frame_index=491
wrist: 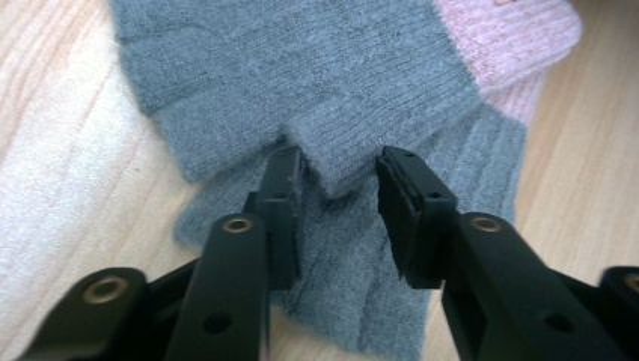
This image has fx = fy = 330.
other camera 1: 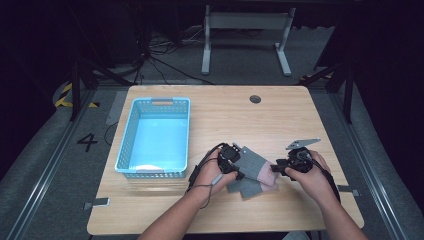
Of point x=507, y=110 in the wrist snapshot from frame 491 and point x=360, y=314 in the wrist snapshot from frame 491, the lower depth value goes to point x=360, y=314 in the wrist snapshot from frame 491.
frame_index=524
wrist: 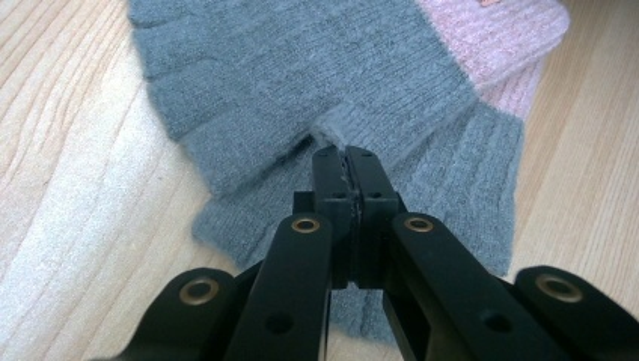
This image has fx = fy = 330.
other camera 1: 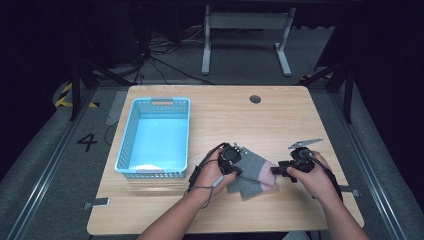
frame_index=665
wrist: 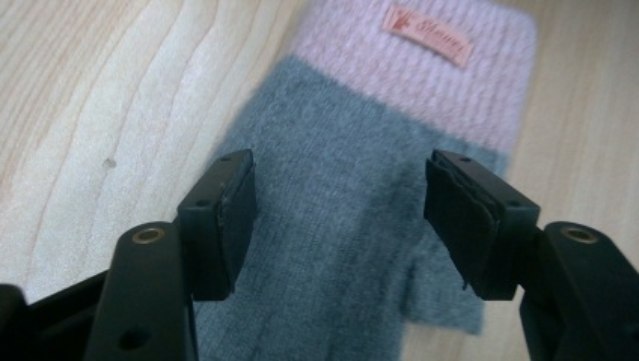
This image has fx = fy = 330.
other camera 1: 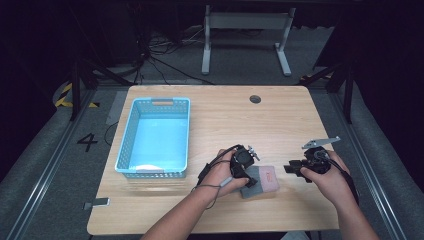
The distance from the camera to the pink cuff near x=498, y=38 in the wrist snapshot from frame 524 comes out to 5.6 inches.
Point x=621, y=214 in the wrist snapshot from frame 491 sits 6.4 inches from the camera.
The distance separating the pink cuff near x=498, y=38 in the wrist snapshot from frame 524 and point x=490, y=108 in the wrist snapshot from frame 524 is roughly 1.4 inches.
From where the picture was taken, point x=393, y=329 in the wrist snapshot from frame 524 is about 3.0 inches away.
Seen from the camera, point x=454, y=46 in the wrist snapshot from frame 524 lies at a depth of 5.5 inches.
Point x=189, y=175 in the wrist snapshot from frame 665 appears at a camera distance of 4.9 inches.
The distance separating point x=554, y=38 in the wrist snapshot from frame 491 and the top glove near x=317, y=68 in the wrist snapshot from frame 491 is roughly 4.2 inches.
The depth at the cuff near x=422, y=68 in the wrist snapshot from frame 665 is 5.3 inches.
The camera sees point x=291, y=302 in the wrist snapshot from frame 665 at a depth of 4.1 inches.
